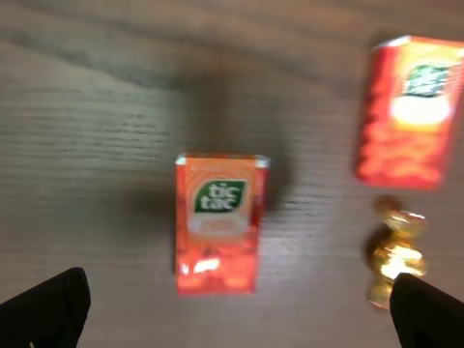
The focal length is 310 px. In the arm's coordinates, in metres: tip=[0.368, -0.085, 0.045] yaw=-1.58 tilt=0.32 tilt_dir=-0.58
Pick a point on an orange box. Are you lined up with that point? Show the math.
Orange box: pixel (221, 179)
Going straight down, the gripper lands at: (218, 235)
Error right in the picture ≈ 0.000 m
Error up in the picture ≈ 0.026 m
Picture right, in the arm's axes = (cos(yaw), sin(yaw)) = (cos(-1.58), sin(-1.58)) = (-0.009, -1.000)
Picture up, in the arm's axes = (-sin(yaw), cos(yaw)) = (1.000, -0.009)
Move = error right × picture right + error up × picture up = 0.000 × (-0.009, -1.000) + 0.026 × (1.000, -0.009) = (0.026, 0.000) m
New position = tip + move = (0.368, -0.085) + (0.026, 0.000) = (0.394, -0.085) m
Length of the move = √(0.026² + 0.000²) = 0.026 m
Lined up (within 0.02 m)? 0.026 ≥ 0.02, so no
